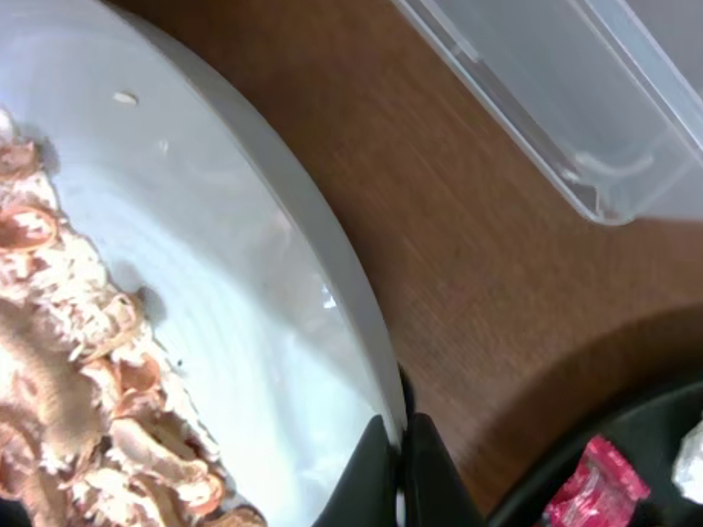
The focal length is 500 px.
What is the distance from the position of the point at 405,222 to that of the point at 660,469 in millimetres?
193

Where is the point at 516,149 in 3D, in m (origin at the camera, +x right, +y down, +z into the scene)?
(0.082, -0.056, 0.238)

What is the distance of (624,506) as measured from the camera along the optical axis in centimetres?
23.7

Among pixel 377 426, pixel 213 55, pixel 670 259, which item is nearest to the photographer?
pixel 377 426

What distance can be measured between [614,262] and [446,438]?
0.411 ft

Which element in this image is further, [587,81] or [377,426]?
[587,81]

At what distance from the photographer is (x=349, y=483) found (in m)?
0.068

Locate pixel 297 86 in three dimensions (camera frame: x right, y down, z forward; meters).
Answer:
(-0.024, -0.080, 0.227)

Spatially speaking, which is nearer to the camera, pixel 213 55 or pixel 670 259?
pixel 213 55

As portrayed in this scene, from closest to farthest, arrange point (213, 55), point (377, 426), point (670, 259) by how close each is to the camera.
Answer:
point (377, 426) < point (213, 55) < point (670, 259)

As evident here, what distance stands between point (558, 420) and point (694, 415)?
0.254ft

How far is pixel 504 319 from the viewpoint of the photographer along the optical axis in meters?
0.241

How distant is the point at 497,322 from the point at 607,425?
81 mm

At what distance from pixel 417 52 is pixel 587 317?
157 millimetres

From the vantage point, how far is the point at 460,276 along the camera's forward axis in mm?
238

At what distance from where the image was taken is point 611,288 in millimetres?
246

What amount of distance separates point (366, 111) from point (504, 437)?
17.4cm

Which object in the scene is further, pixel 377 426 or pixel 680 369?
pixel 680 369

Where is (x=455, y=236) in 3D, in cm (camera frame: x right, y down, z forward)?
(5.1, -1.3, 23.7)

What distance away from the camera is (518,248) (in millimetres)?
240

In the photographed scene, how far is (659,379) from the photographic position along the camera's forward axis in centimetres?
25.1

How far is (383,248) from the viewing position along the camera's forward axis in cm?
23.3

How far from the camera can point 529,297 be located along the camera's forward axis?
24.2 cm
